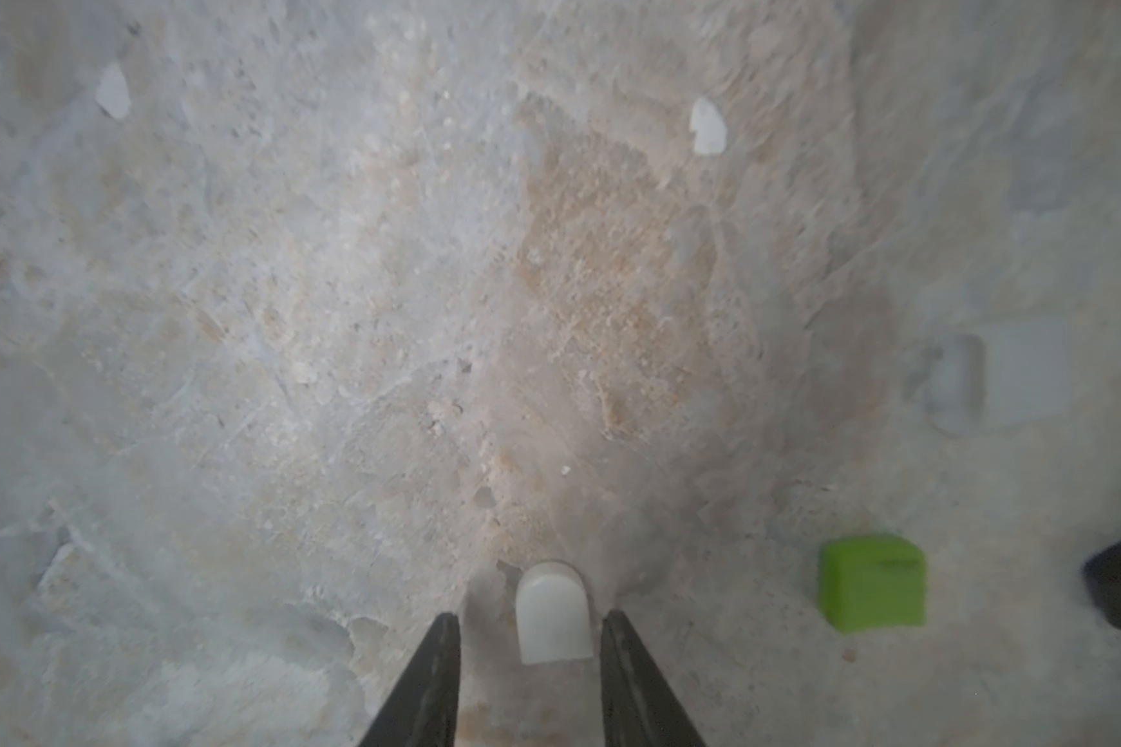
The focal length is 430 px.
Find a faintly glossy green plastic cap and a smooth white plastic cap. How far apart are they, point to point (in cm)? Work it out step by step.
Faintly glossy green plastic cap: pixel (871, 581), depth: about 9.5 cm
Smooth white plastic cap: pixel (554, 614), depth: about 10.2 cm
Gap across the image: about 7.0 cm
Depth gap = 10.2 - 9.5 = 0.7 cm
Straight-line distance = sqrt(gap across the image^2 + depth gap^2) = sqrt(7.0^2 + 0.7^2) = 7.0 cm
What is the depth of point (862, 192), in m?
0.087
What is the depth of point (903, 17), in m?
0.081
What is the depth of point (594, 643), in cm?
10.7
